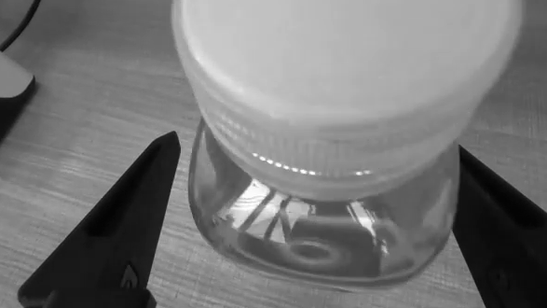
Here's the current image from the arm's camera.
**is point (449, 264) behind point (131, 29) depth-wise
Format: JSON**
{"estimate": false}

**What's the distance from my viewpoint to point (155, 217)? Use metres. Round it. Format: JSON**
{"estimate_m": 0.10}

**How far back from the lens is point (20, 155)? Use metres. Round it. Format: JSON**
{"estimate_m": 0.22}

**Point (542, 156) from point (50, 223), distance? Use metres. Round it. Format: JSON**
{"estimate_m": 0.32}

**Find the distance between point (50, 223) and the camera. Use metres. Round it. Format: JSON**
{"estimate_m": 0.20}

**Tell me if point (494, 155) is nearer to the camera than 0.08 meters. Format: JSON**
{"estimate": false}

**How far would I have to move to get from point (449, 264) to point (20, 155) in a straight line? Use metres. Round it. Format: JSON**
{"estimate_m": 0.30}

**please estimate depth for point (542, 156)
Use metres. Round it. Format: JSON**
{"estimate_m": 0.19}

